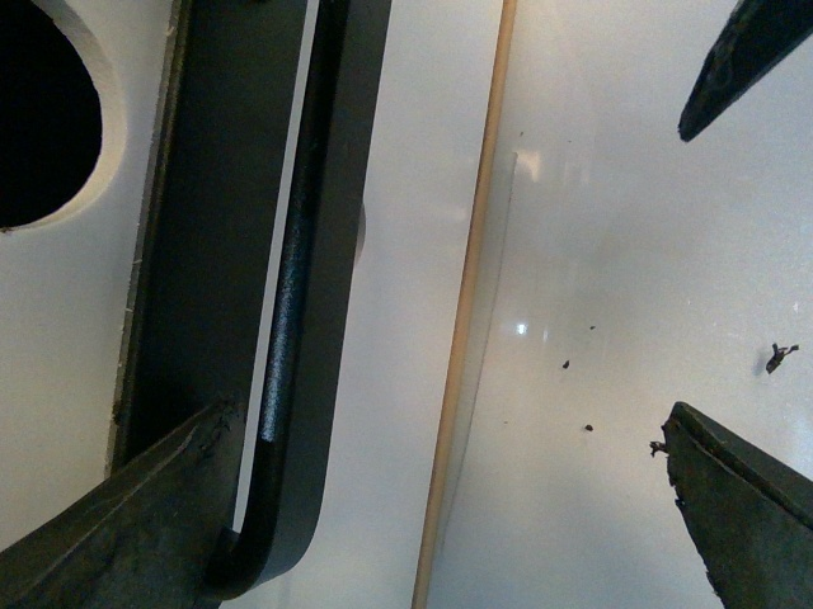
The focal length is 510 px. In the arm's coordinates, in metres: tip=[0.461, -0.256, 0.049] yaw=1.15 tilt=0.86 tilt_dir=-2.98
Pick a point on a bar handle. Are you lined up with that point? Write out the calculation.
Bar handle: at (286, 293)
Where the gripper would land if lowered straight down: (592, 408)
Error right in the picture ≈ -0.011 m
Error up in the picture ≈ 0.020 m
Picture right, in the arm's axes = (cos(yaw), sin(yaw)) = (cos(1.15), sin(1.15)) = (0.408, 0.913)
Picture up, in the arm's axes = (-sin(yaw), cos(yaw)) = (-0.913, 0.408)
Move = error right × picture right + error up × picture up = -0.011 × (0.408, 0.913) + 0.020 × (-0.913, 0.408) = (-0.023, -0.002) m
Target = tip + move = (0.461, -0.256) + (-0.023, -0.002) = (0.438, -0.258) m
Distance to move = √((-0.023)² + (-0.002)²) = 0.023 m
Lined up (within 0.02 m)? 0.023 ≥ 0.02, so no
